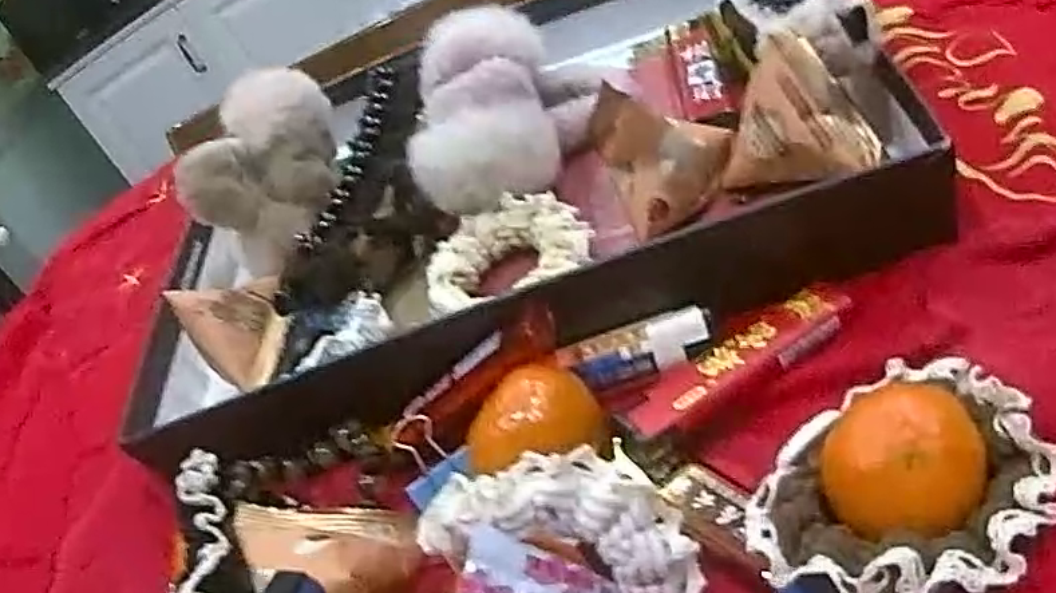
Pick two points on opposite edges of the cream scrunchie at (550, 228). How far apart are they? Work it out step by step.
Physical size ≈ 5.8 cm
Opposite edges: (428, 271), (582, 218)
Size in the image = √((582 - 428)² + (271 - 218)²) = 163 px
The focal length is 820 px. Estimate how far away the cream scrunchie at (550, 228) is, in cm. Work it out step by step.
Depth = focal length × physical size / size in the image = 820 × 5.8 / 163 = 29.2 cm
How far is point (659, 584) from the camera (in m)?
0.18
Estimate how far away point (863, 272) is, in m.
0.24
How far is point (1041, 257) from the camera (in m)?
0.21
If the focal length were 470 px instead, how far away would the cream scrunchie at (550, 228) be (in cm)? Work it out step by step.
Depth = focal length × physical size / size in the image = 470 × 5.8 / 163 = 16.7 cm
